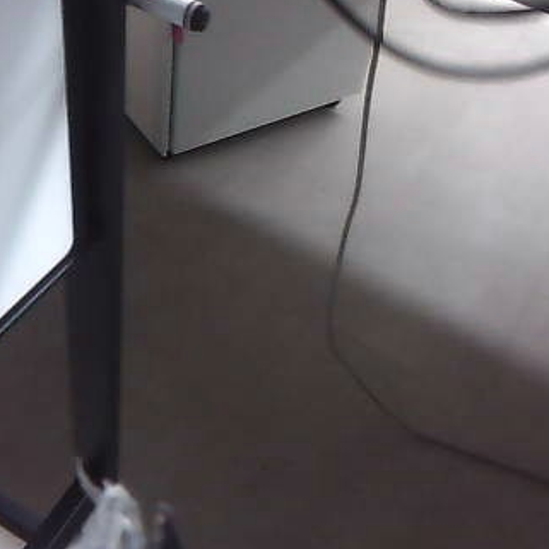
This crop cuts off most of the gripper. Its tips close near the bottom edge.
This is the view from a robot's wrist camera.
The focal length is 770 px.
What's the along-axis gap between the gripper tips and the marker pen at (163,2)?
370mm
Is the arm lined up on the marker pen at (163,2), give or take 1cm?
No
